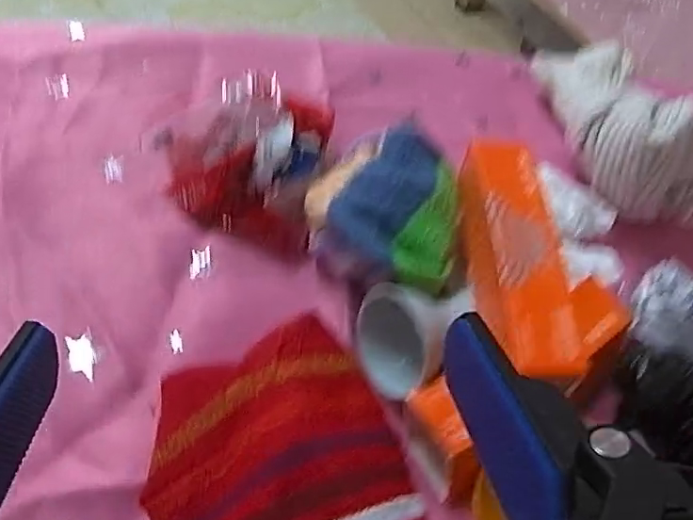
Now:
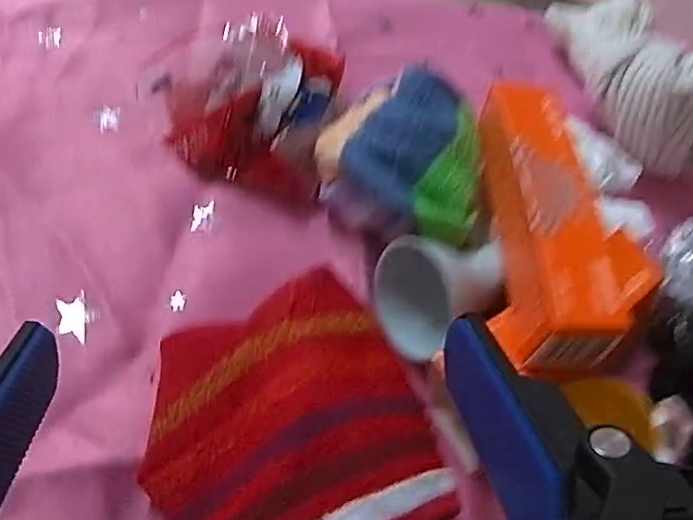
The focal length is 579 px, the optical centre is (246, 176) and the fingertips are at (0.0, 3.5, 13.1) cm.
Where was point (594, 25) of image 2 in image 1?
[577, 75]
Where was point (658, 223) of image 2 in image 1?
[628, 268]
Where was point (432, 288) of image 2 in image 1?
[407, 336]
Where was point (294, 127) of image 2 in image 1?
[285, 181]
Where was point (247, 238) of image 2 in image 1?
[241, 285]
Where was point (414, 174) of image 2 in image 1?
[394, 229]
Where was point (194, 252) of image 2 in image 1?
[192, 299]
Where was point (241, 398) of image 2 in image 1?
[233, 431]
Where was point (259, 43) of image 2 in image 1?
[254, 104]
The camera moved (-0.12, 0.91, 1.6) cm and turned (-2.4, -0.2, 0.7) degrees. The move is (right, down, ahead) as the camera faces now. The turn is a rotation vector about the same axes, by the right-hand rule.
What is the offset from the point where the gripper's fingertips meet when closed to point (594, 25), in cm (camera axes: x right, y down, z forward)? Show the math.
Match in image 1: (577, 75)
Lens distortion: too large to triangulate
Depth by eye ≈ 24.3 cm
Right of the camera ≈ 17.3 cm
Down from the camera ≈ -7.4 cm
Offset = (right, down, depth) − fingertips = (17.3, -7.4, 24.3) − (0.0, 3.5, 13.1) = (17.3, -10.9, 11.2) cm
Would closing now pinch that exact spot? no
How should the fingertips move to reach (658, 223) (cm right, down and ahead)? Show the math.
Match in image 1: (628, 268)
Lens distortion: too large to triangulate
Depth by eye ≈ 19.9 cm
Right of the camera ≈ 17.4 cm
Down from the camera ≈ 2.0 cm
Offset = (right, down, depth) − fingertips = (17.4, 2.0, 19.9) − (0.0, 3.5, 13.1) = (17.4, -1.5, 6.8) cm
Would closing now pinch that exact spot? no
